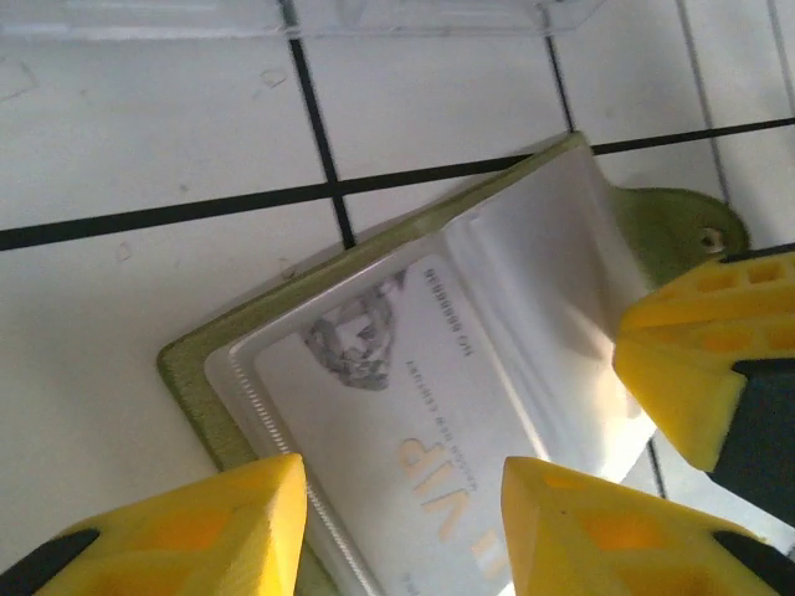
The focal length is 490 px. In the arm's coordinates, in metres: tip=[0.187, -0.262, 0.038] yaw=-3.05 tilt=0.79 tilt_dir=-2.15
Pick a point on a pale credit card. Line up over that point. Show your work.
Pale credit card: at (398, 422)
Where the gripper would land: (347, 459)
Error right in the picture: about 0.013 m
Error up in the picture: about 0.008 m
Picture right, in the arm's axes = (cos(yaw), sin(yaw)) = (cos(-3.05), sin(-3.05)) = (-0.996, -0.091)
Picture up, in the arm's axes = (-sin(yaw), cos(yaw)) = (0.091, -0.996)
Move = error right * picture right + error up * picture up = 0.013 * (-0.996, -0.091) + 0.008 * (0.091, -0.996) = (-0.012, -0.009) m
Target = tip + move = (0.187, -0.262) + (-0.012, -0.009) = (0.175, -0.271) m
Distance to move = sqrt((-0.012)^2 + (-0.009)^2) = 0.015 m
Lined up already (within 0.02 m)? 0.015 < 0.02, so yes
